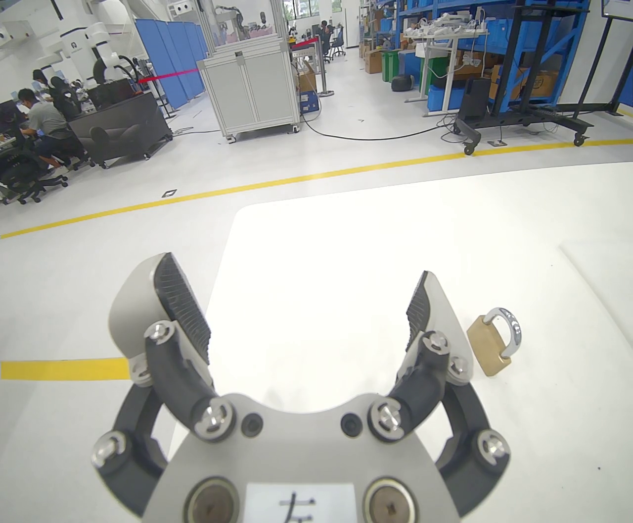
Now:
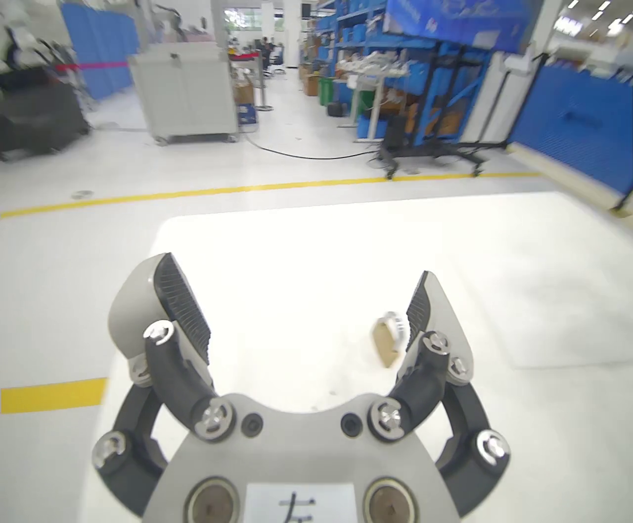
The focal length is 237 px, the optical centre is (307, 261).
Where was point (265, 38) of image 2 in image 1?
[323, 22]
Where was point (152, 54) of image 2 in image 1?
[218, 55]
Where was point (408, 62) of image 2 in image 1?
[486, 19]
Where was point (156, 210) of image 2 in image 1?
[228, 204]
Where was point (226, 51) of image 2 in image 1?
[286, 40]
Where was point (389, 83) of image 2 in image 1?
[465, 46]
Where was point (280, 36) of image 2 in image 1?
[338, 17]
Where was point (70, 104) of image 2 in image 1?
[154, 113]
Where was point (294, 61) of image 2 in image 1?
[354, 39]
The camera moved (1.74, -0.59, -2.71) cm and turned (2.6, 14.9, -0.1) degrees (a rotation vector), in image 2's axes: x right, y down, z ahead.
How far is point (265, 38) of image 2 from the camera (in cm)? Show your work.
In image 1: (323, 22)
Lens distortion: too large to triangulate
Depth ~ 541.4 cm
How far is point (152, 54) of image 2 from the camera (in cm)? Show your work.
In image 1: (218, 55)
Lens distortion: too large to triangulate
Depth ~ 212.7 cm
